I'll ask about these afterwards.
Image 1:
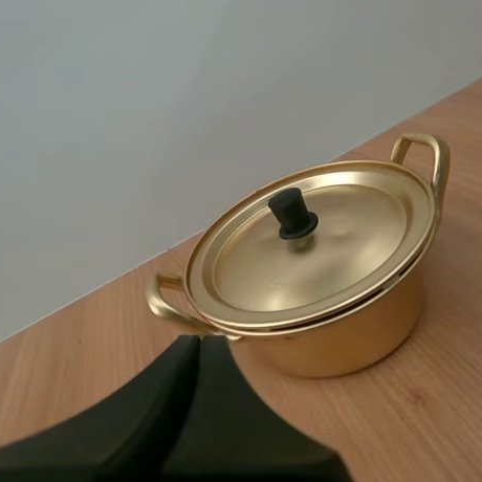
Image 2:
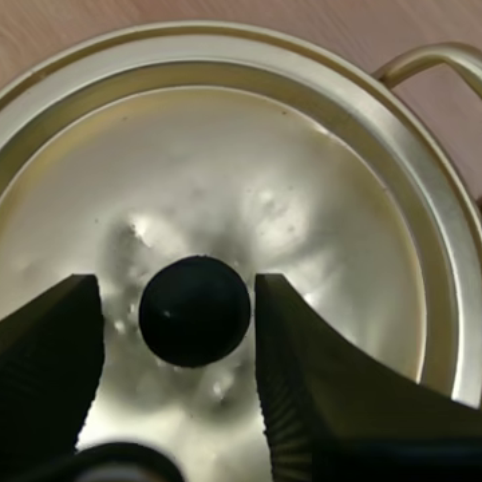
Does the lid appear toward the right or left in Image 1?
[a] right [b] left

[a]

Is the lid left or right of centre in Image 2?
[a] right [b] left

[b]

